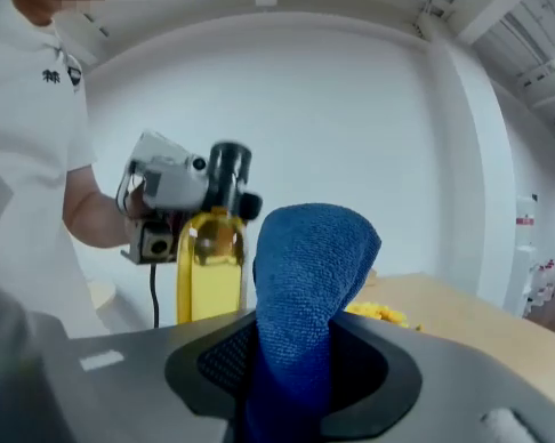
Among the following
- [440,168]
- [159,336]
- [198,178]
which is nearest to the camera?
[159,336]

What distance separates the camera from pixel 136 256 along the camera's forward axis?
0.158 metres

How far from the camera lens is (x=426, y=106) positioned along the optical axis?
846 millimetres

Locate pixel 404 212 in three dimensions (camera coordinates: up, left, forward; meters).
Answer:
(0.056, -0.768, 0.883)

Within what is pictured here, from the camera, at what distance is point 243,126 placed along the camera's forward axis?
91.9 centimetres

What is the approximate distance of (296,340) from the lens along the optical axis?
0.074 m

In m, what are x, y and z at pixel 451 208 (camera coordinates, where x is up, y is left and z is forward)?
(0.101, -1.197, 0.853)

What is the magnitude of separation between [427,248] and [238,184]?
1268 mm

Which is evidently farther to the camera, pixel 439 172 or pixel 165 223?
pixel 439 172

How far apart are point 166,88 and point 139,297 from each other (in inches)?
56.25

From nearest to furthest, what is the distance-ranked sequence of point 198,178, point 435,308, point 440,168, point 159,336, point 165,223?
point 159,336 → point 198,178 → point 165,223 → point 435,308 → point 440,168

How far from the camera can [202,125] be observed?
0.931m

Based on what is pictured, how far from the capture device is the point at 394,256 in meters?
0.893

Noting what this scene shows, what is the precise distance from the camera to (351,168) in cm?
89.6

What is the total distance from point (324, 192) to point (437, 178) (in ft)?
2.687

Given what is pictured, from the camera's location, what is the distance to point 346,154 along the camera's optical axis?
895 millimetres

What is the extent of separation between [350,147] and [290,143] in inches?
13.44

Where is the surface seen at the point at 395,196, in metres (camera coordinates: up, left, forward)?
(0.151, -0.699, 0.884)

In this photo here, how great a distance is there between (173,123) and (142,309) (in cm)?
122.1

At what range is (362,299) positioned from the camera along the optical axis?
670mm

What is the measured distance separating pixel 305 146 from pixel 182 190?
911 mm

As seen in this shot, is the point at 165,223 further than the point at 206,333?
Yes
